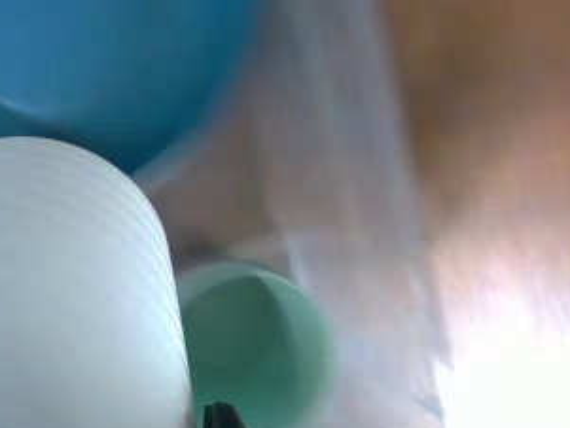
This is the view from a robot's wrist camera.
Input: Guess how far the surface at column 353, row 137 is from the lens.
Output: 37.7 cm
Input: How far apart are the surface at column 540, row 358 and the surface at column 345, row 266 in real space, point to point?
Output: 14.7 cm
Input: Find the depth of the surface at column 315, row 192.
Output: 37.3 cm
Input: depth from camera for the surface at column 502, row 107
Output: 40.1 cm
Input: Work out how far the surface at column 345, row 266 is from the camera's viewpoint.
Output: 38.1 cm
